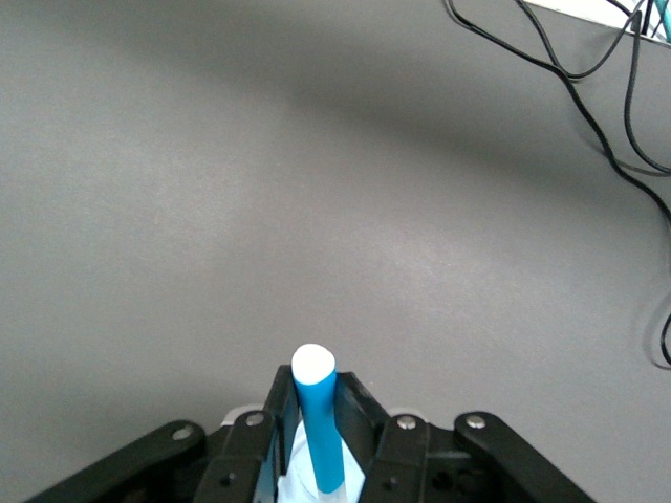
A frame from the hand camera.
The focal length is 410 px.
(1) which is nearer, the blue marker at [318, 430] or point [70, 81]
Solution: I'd say the blue marker at [318, 430].
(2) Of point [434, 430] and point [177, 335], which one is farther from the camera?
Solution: Point [177, 335], it's more distant.
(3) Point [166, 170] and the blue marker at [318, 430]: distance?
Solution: I get 300 millimeters.
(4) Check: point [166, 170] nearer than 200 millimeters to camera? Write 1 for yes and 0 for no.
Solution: 0
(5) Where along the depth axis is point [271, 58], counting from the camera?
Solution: It's 401 millimeters away.
